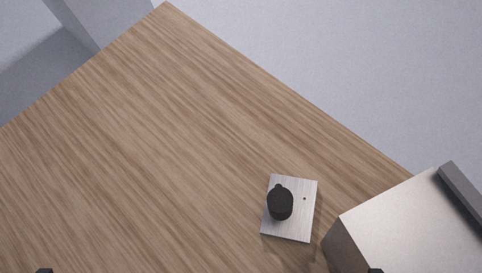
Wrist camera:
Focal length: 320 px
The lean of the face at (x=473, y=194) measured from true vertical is 71°.
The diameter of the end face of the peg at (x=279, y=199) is 1.4 in.
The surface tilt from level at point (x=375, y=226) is 0°.
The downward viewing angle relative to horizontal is 63°.
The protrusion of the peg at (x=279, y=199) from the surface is 2.1 in.
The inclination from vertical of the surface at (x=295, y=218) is 90°.
